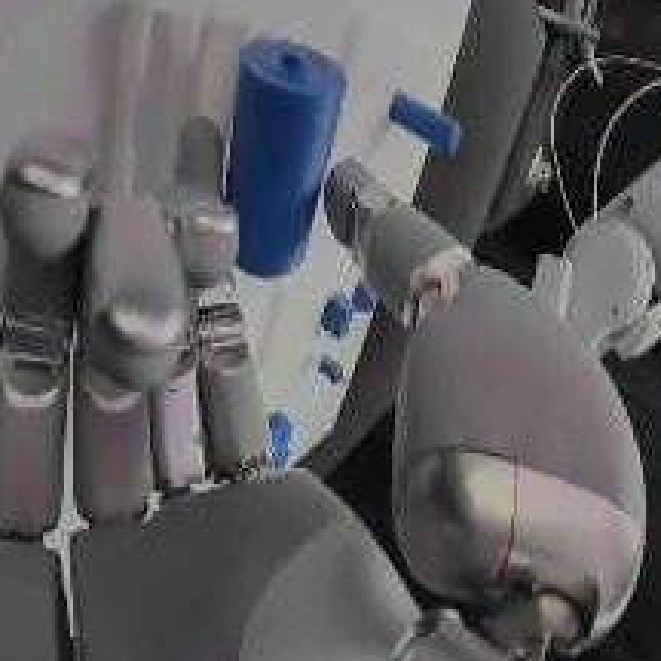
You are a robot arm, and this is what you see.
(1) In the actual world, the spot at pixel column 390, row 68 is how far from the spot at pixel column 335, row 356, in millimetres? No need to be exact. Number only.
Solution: 201
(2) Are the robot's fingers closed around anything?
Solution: No, the fingers are not closed around anything.
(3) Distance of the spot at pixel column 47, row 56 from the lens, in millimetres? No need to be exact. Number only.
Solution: 82
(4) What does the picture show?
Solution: A grey and metallic robotic hand reaches over a pale surface holding a large blue cylinder and several smaller blue pieces.
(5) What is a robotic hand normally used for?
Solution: It is normally used for grasping and handling objects.
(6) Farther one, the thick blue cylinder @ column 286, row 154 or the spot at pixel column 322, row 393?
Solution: spot at pixel column 322, row 393
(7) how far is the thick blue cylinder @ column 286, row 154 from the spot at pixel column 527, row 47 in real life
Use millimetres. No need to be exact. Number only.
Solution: 510
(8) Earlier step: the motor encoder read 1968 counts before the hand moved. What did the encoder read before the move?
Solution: The encoder read 1968 counts.
